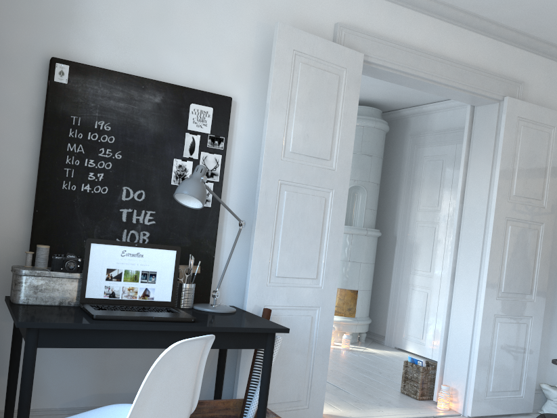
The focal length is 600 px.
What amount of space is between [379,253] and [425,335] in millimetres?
1312

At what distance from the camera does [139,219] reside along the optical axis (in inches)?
124

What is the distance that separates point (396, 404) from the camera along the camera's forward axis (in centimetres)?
445

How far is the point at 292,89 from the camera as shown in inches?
136

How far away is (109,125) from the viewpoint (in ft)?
10.1

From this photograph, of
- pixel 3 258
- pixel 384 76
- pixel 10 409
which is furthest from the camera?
pixel 384 76

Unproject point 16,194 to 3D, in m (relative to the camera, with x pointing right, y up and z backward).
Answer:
(-1.26, 0.07, -2.92)

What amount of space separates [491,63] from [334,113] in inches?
58.4

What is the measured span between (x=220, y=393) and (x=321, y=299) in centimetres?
85

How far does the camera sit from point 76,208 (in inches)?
118

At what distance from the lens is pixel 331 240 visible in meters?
3.66

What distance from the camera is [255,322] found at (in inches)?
111

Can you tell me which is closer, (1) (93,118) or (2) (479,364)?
(1) (93,118)

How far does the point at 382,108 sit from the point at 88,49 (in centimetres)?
478

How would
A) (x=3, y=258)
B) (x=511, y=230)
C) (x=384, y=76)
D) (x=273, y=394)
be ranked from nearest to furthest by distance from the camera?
1. (x=3, y=258)
2. (x=273, y=394)
3. (x=384, y=76)
4. (x=511, y=230)

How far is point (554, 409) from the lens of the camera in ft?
15.0

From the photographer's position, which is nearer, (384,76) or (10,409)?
(10,409)

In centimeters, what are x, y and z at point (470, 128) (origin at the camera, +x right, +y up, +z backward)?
(149, 62, -466)

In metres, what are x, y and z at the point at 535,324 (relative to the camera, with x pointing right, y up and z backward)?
(1.97, -0.89, -4.55)

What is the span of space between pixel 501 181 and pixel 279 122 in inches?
74.2

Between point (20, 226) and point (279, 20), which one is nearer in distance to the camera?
point (20, 226)

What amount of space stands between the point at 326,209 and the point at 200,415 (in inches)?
55.0

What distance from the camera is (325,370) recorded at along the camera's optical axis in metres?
3.67
